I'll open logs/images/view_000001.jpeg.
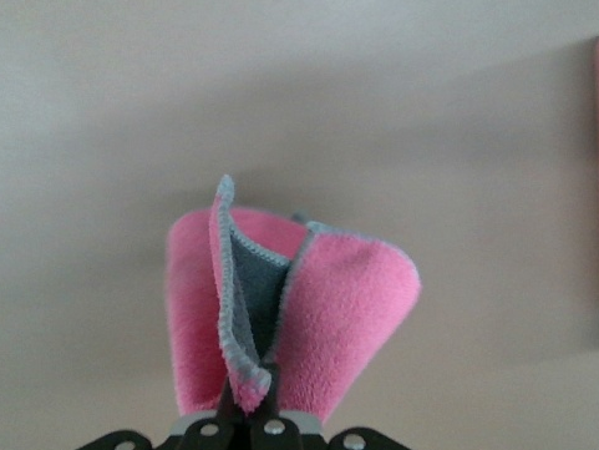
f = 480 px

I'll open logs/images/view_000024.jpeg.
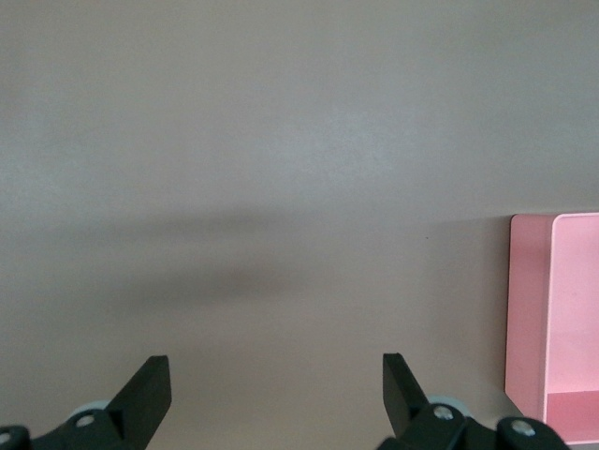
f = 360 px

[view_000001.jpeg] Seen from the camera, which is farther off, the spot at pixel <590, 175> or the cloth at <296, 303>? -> the spot at pixel <590, 175>
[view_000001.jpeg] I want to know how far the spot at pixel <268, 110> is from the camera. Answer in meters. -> approx. 0.464 metres
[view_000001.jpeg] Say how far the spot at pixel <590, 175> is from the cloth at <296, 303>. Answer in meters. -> approx. 0.419 metres
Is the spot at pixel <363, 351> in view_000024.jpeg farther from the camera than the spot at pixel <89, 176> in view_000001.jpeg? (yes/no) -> yes
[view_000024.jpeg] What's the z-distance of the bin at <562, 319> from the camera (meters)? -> approx. 0.576 metres
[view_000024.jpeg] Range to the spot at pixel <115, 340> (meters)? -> approx. 0.549 metres
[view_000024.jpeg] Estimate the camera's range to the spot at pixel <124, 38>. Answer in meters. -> approx. 0.502 metres
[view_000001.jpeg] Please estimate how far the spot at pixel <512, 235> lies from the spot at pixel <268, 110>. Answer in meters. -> approx. 0.281 metres
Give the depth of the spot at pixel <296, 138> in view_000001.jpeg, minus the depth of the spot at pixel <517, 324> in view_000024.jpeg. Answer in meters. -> -0.075 metres
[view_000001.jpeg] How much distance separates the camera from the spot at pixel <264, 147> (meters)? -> approx. 0.478 metres
